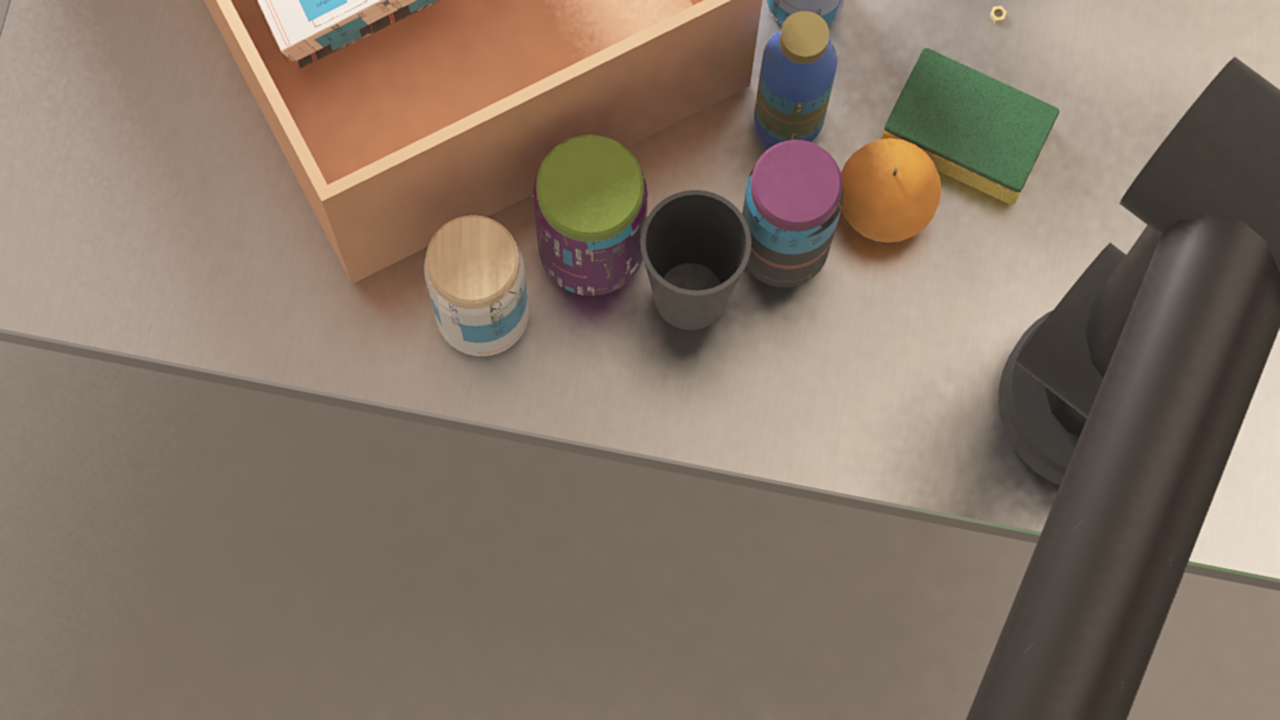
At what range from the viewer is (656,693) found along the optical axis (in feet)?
7.70

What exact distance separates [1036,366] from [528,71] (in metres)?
0.41

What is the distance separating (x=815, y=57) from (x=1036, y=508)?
32.6cm

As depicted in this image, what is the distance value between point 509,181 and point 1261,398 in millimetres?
512

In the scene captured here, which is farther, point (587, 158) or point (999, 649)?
point (587, 158)

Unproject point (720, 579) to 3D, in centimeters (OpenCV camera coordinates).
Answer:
(7.9, 21.5, 237.6)

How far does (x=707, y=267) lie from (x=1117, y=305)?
0.33 metres

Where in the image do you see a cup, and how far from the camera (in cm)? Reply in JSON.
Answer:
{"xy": [694, 256], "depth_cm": 159.0}

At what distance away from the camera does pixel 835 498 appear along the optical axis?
1.58 metres

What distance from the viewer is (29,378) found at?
7.946 ft

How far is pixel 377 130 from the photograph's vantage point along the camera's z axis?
162.5 cm

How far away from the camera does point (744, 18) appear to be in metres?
1.51

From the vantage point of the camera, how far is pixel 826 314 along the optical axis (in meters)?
1.60

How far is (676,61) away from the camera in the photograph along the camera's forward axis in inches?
59.93

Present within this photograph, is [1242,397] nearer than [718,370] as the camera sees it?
Yes

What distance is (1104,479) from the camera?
116.5 centimetres

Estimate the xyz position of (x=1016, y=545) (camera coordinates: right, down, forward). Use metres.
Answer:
(0.371, 0.183, 2.387)

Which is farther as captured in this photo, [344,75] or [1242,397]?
[344,75]
